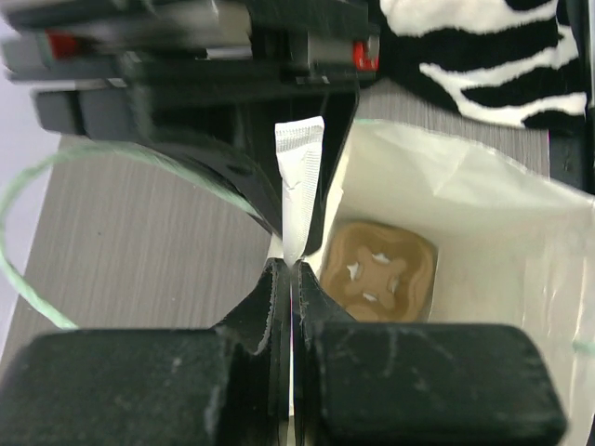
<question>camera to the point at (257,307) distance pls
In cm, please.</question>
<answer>Roughly 9.4cm.</answer>
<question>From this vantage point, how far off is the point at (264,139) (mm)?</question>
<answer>Roughly 118mm.</answer>
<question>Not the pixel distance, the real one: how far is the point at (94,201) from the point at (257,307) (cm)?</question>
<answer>Roughly 54.7cm.</answer>
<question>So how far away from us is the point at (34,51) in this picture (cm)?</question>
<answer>Roughly 9.0cm.</answer>
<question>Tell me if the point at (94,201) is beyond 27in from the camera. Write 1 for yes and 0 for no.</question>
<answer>0</answer>
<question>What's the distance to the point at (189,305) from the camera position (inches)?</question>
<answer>Roughly 18.5in.</answer>
